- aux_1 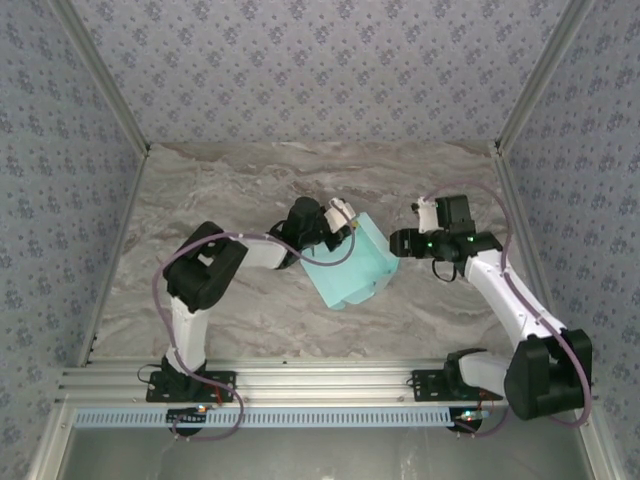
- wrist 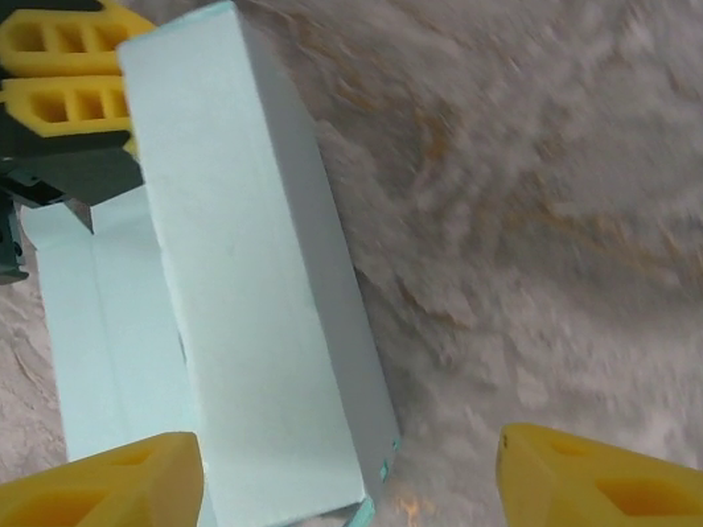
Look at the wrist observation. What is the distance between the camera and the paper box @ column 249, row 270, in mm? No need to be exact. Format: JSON {"result_mm": 140}
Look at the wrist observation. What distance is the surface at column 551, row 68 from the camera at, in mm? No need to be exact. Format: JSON {"result_mm": 228}
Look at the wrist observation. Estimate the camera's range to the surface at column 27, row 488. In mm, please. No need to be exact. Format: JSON {"result_mm": 70}
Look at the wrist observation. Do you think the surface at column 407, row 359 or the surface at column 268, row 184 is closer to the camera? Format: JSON {"result": "surface at column 268, row 184"}
